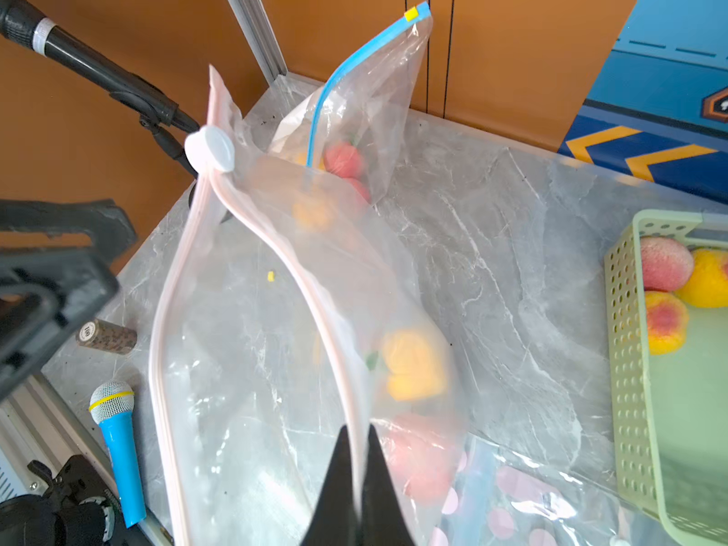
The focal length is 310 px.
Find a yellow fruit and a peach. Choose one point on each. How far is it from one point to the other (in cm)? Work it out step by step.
Yellow fruit: at (666, 310), depth ≈ 32.3 cm
Peach: at (718, 275), depth ≈ 33.3 cm
Offset in the image plane ≈ 7.4 cm
Depth offset = 33.3 - 32.3 = 1.0 cm
Total distance = sqrt(offset in the image plane^2 + depth offset^2) = sqrt(7.4^2 + 1.0^2) = 7.5 cm
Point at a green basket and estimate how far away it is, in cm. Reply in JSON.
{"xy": [709, 404], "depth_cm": 33.5}
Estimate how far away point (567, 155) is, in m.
0.51
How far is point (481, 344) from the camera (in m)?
0.40
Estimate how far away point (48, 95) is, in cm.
42.7
